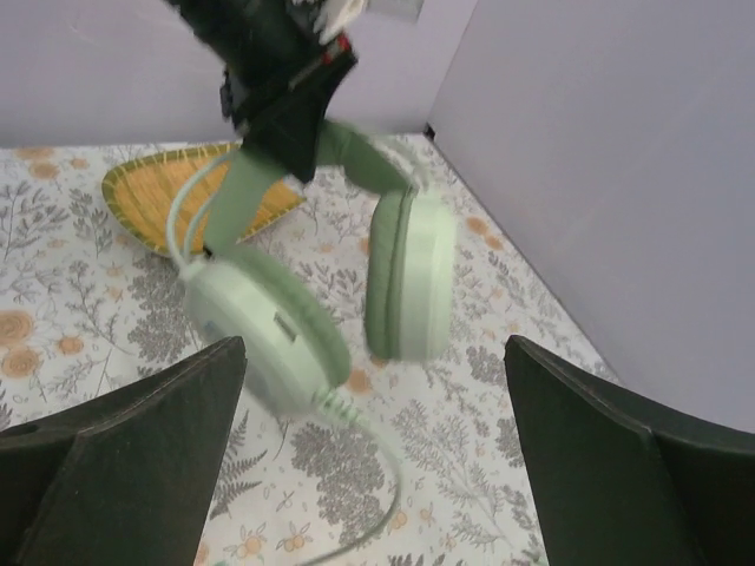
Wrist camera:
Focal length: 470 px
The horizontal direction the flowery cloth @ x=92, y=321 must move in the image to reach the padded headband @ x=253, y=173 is right.
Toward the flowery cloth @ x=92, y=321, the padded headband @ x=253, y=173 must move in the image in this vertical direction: down.
